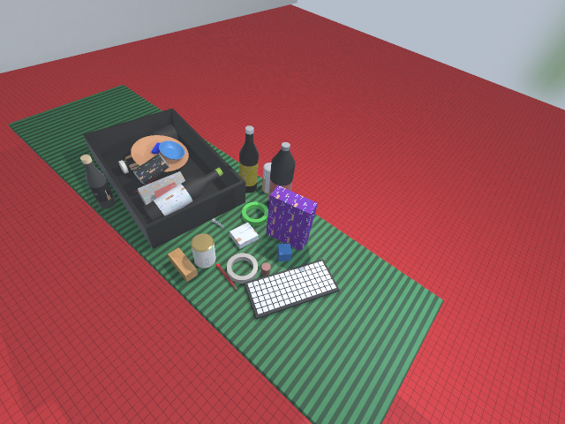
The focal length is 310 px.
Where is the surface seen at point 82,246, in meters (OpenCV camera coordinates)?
(-1.251, 0.213, 1.946)

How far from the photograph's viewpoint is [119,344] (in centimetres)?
159.8

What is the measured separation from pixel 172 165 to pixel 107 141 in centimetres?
31.8

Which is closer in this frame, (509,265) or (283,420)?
(283,420)

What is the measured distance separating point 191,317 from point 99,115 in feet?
3.83

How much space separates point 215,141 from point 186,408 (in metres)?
2.02

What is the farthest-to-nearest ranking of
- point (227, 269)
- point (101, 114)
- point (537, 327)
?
1. point (537, 327)
2. point (101, 114)
3. point (227, 269)

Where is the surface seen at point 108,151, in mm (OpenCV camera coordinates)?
(-782, -271, 1396)

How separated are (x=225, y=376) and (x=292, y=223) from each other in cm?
96.6

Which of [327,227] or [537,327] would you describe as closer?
[327,227]

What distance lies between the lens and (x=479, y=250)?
224.7 centimetres

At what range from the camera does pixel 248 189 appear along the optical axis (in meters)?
1.32

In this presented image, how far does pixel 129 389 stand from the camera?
4.839 ft

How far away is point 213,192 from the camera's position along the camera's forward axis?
1.31 m

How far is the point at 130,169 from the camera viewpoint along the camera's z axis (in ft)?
4.31

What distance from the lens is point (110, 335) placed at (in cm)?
162.4

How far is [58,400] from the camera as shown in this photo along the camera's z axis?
1.42m
